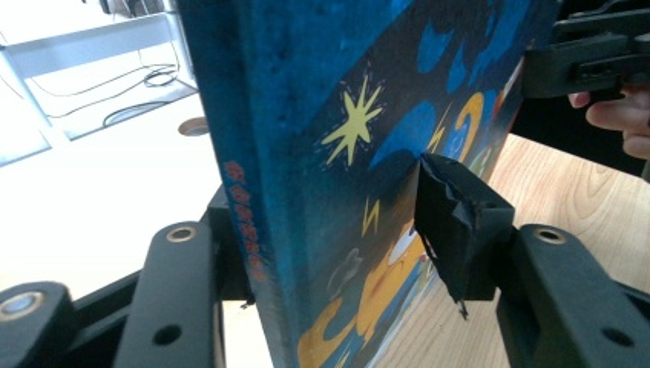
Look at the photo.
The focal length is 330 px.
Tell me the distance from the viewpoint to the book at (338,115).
~6.0 centimetres
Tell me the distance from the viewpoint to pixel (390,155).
~8.3 centimetres
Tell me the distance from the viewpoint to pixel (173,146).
~38.9 centimetres
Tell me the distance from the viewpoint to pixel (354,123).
~6.5 centimetres
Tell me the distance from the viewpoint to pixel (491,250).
~7.6 centimetres
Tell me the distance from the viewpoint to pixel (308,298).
~7.9 centimetres
